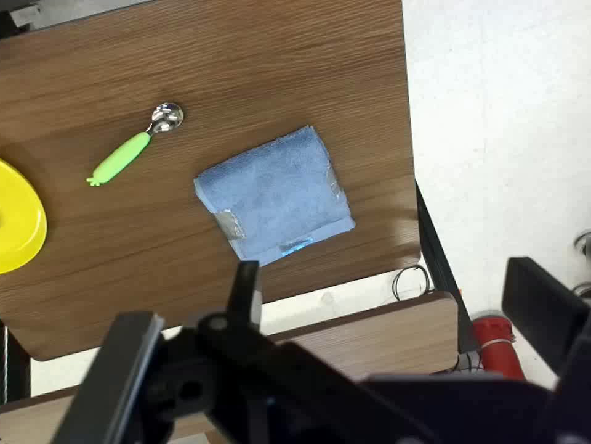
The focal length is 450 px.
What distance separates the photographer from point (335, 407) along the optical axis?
3.09 inches

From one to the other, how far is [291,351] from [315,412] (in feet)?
0.06

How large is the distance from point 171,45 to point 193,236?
256 millimetres

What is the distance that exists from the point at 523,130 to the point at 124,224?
1188 millimetres

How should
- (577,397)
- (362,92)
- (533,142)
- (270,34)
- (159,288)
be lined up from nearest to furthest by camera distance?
1. (577,397)
2. (270,34)
3. (362,92)
4. (159,288)
5. (533,142)

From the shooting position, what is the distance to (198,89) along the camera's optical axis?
531 mm

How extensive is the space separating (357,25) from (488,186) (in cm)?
106.4

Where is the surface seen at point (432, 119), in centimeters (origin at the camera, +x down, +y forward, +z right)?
(-29.2, 127.7, 39.0)

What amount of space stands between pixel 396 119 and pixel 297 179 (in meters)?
0.15

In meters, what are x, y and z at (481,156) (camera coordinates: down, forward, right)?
(-0.197, 1.359, 0.564)

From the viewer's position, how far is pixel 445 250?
5.047 ft

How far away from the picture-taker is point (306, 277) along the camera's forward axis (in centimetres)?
70.4

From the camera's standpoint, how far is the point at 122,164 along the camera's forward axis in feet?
1.82

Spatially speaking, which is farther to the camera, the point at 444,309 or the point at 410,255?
the point at 410,255

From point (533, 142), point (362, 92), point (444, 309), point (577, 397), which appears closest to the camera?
point (577, 397)

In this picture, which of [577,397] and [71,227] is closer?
[577,397]

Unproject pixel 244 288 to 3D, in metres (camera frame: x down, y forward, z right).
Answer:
(0.020, 0.134, -0.015)

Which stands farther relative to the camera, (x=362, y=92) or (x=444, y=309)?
(x=444, y=309)

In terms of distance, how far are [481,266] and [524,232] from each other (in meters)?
0.19

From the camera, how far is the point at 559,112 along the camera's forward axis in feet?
4.30

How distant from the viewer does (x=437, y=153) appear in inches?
52.59

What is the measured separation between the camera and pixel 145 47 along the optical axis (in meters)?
0.50

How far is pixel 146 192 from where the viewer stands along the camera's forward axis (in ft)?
1.95
